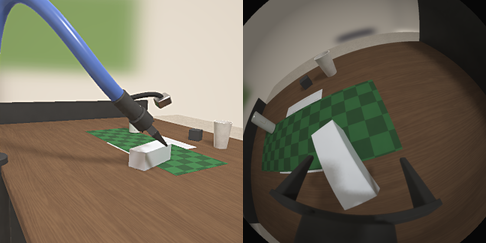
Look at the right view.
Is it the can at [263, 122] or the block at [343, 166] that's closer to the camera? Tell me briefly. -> Closer: the block
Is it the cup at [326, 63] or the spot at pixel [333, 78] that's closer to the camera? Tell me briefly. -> Closer: the cup at [326, 63]
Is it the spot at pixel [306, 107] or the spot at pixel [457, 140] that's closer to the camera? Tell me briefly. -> Closer: the spot at pixel [457, 140]
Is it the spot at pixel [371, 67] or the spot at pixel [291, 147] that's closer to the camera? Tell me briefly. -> Closer: the spot at pixel [291, 147]
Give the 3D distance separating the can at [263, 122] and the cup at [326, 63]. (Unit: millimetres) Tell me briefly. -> Best guess: 381mm.
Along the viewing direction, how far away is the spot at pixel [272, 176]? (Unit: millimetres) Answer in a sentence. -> The camera is 207mm from the spot at pixel [272, 176].
